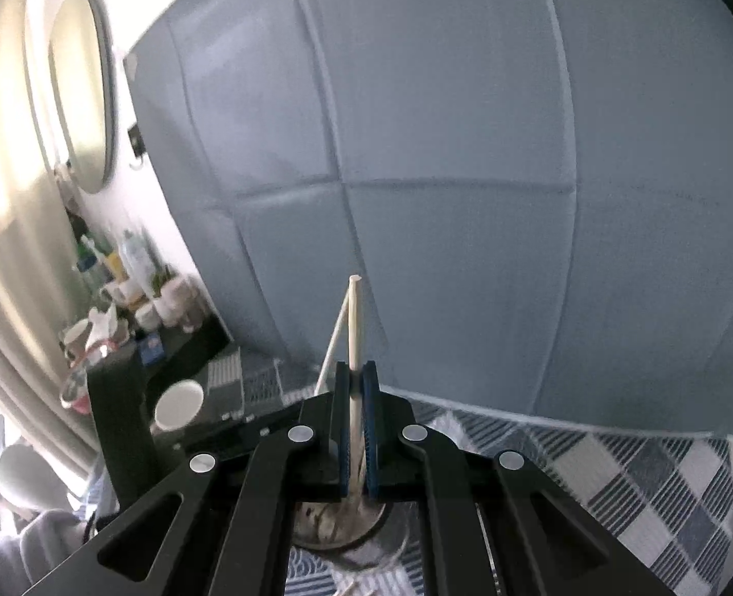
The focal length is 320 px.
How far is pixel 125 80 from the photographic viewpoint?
325 millimetres

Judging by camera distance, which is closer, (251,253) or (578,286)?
(578,286)

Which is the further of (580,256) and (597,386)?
(597,386)

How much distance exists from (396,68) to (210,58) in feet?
0.748

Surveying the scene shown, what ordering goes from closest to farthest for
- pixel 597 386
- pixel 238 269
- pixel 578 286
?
pixel 578 286 → pixel 597 386 → pixel 238 269

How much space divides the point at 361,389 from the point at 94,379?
12.6 centimetres

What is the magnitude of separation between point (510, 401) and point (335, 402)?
34.6cm

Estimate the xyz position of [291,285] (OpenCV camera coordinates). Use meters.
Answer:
(-0.102, -0.016, 0.422)

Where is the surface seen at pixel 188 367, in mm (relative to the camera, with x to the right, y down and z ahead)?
(-358, 141, 554)

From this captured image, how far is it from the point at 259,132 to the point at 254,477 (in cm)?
32.9

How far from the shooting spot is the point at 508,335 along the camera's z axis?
0.302 meters

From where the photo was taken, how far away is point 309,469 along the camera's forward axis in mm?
70

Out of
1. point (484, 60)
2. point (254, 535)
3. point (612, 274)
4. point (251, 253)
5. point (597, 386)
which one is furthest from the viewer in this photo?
point (251, 253)

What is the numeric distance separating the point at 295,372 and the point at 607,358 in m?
0.473

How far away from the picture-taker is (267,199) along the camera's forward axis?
13.57 inches

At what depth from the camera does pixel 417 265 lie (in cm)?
30.4

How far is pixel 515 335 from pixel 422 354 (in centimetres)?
12.2

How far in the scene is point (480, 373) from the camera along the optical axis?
356 millimetres

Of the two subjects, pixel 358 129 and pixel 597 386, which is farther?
pixel 597 386

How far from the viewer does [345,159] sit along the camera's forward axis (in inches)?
10.59

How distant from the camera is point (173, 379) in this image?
52.2 centimetres

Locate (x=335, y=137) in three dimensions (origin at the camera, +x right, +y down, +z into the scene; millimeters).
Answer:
(-27, -145, 260)

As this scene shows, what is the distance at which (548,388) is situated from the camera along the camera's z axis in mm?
318
